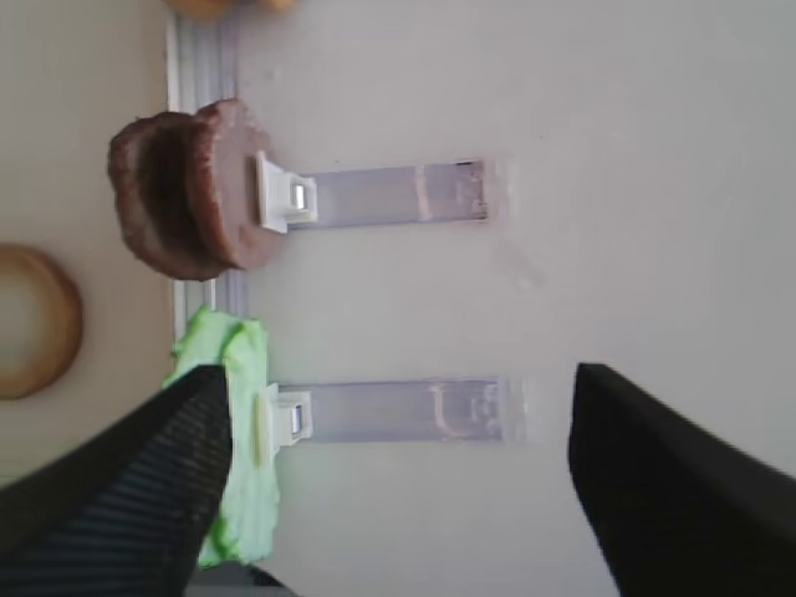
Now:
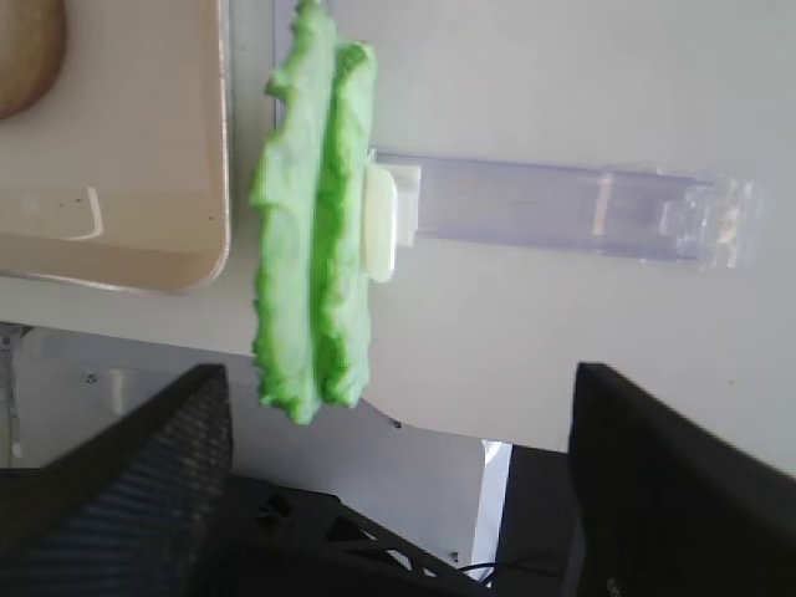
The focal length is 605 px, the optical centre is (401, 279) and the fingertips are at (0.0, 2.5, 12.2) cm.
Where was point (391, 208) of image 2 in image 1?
[270, 417]
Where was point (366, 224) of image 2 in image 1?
[254, 430]
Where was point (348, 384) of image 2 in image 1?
[237, 552]
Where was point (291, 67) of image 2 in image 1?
[186, 341]
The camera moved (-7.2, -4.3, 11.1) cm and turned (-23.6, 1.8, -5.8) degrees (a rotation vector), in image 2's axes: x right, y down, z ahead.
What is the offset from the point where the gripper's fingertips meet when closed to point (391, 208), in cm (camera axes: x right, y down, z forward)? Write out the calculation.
Same point in image 1: (270, 417)
Lens distortion: small
Without the rotation = (270, 417) rotated by (23.6, -1.8, 5.8) degrees = (250, 149)
Shift in x = 250 − 391 = -141 px
Pixels from centre = 250 − 401 = -151 px
Depth = (focal length × move right − pixels from centre × move ahead) / shift = (605 × (-7.2) − (-151) × 11.1) / (-141) = (-4356 − (-1676.1)) / (-141) = -2679.9 / (-141) = 19.0 cm
Right of the camera = (x − centre x) × depth / focal length = (391 − 401) × 19.0 / 605 = -0.3 cm
Down from the camera = (y − centre y) × depth / focal length = (208 − 279) × 19.0 / 605 = -2.2 cm
Offset = (right, down, depth) − fingertips = (-0.3, -2.2, 19.0) − (0.0, 2.5, 12.2) = (-0.3, -4.7, 6.8) cm
Would the fingertips close on that exact spot? no
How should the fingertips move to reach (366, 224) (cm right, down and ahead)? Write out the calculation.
Same point in image 1: (254, 430)
Lens distortion: small
Without the rotation = (254, 430) rotated by (23.6, -1.8, 5.8) degrees = (233, 161)
Shift in x = 233 − 366 = -133 px
Pixels from centre = 233 − 401 = -168 px
Depth = (focal length × move right − pixels from centre × move ahead) / shift = (605 × (-7.2) − (-168) × 11.1) / (-133) = (-4356 − (-1864.8)) / (-133) = -2491.2 / (-133) = 18.7 cm
Right of the camera = (x − centre x) × depth / focal length = (366 − 401) × 18.7 / 605 = -1.1 cm
Down from the camera = (y − centre y) × depth / focal length = (224 − 279) × 18.7 / 605 = -1.7 cm
Offset = (right, down, depth) − fingertips = (-1.1, -1.7, 18.7) − (0.0, 2.5, 12.2) = (-1.1, -4.2, 6.5) cm
Would the fingertips close on that exact spot? no
